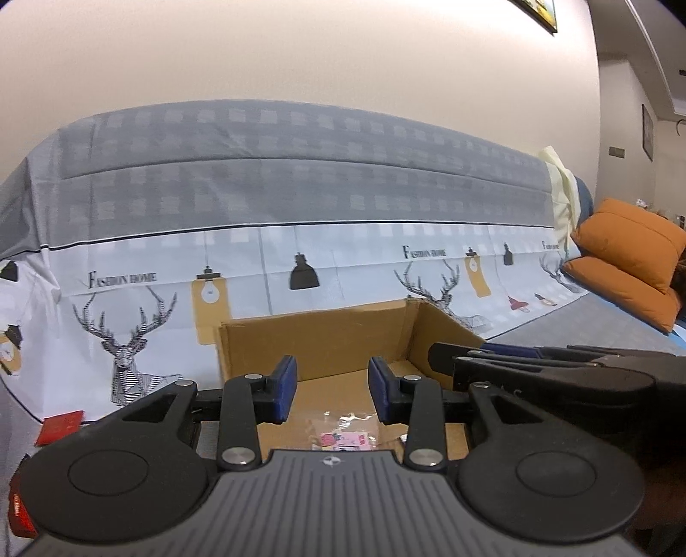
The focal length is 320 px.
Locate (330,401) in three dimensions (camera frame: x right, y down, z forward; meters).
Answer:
(-0.006, 0.144, 0.383)

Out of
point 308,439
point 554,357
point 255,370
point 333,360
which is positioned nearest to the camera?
point 554,357

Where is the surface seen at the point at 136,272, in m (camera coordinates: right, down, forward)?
(-0.331, -0.025, 0.459)

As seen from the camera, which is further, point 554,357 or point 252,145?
point 252,145

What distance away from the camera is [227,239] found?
0.532 meters

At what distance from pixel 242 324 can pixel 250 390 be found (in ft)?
0.879

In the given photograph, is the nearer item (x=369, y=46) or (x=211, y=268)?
(x=211, y=268)

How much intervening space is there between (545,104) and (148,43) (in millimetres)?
1491

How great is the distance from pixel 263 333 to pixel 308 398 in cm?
10.4

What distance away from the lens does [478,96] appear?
0.869 metres

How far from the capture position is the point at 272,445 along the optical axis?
0.307 meters

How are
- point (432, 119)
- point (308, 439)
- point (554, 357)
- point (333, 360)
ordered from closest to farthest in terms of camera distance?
point (554, 357)
point (308, 439)
point (333, 360)
point (432, 119)

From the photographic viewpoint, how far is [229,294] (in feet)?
1.689

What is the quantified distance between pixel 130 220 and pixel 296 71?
0.528 meters

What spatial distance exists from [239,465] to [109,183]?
582mm

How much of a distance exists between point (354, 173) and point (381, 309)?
0.340 m

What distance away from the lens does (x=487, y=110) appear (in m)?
0.897

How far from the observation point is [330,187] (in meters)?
0.612

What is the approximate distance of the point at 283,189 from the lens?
1.883ft

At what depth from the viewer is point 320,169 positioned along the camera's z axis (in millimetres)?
600

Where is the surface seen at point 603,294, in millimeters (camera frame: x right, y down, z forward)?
(955, 26, 840)

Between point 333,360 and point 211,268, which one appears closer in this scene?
point 333,360

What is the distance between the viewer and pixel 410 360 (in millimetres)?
470
